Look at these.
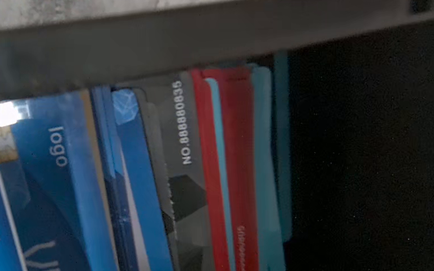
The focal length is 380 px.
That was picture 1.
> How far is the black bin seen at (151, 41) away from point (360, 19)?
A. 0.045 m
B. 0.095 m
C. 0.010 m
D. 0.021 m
A.
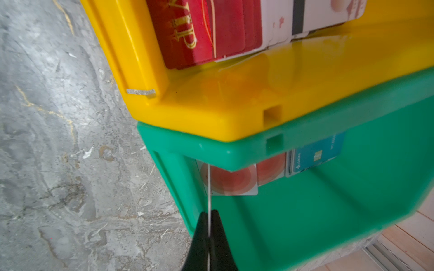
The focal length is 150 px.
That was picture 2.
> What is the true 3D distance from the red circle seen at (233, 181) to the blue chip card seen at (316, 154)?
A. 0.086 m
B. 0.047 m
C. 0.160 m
A.
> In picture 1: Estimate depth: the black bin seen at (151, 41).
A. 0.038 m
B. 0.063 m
B.
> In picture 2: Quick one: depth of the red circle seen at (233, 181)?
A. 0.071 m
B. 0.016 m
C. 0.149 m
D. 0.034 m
C.
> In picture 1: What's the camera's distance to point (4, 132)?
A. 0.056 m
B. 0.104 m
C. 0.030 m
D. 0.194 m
B.
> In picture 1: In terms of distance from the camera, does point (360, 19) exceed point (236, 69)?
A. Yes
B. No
B.
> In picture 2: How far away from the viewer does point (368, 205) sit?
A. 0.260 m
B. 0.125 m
B.
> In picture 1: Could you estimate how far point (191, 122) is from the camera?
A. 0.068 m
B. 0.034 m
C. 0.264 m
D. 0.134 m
D.
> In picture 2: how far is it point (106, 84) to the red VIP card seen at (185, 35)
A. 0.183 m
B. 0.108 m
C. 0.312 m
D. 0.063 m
D.
